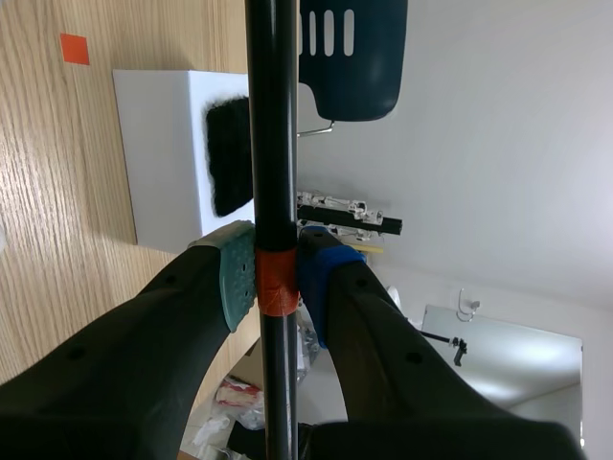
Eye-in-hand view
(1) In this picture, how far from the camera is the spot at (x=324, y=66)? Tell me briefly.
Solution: 40.5 inches, roughly.
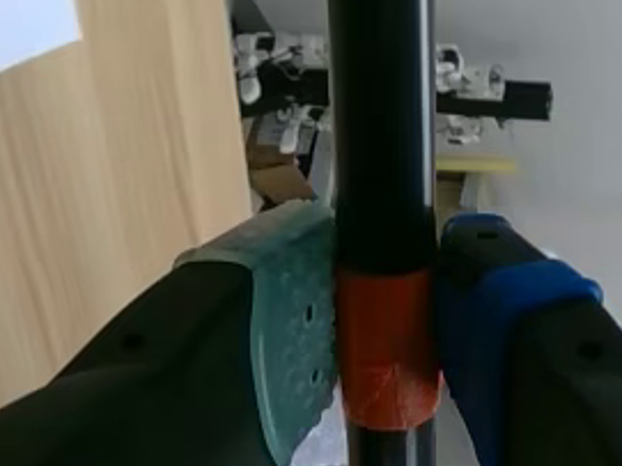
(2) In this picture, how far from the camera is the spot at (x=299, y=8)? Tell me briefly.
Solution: 80.0 inches, roughly.
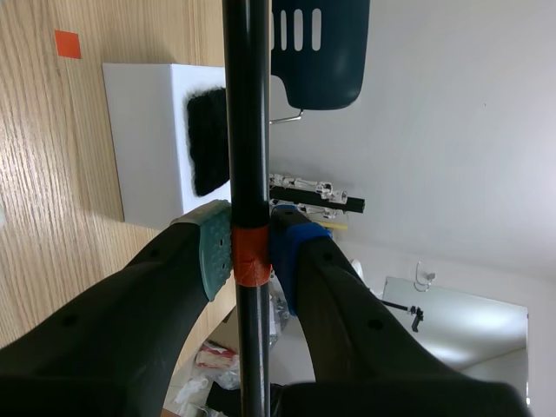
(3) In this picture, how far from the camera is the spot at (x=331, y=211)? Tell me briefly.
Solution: 81.0 inches, roughly.
